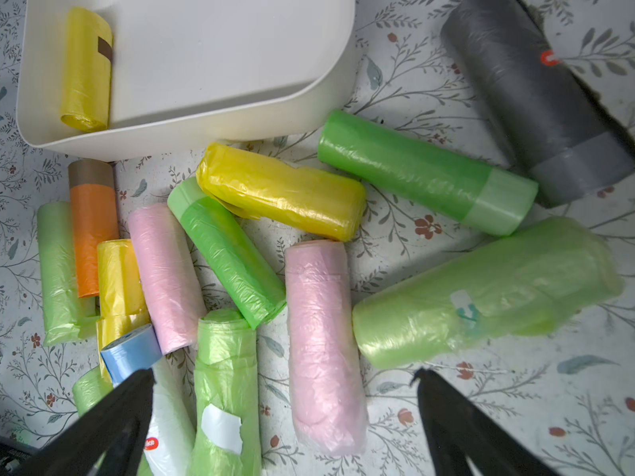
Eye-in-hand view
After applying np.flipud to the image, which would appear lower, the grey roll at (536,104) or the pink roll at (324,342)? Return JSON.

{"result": "the grey roll"}

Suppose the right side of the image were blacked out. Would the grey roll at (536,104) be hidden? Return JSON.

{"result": "yes"}

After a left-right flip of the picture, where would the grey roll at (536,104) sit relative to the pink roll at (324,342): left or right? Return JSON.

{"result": "left"}

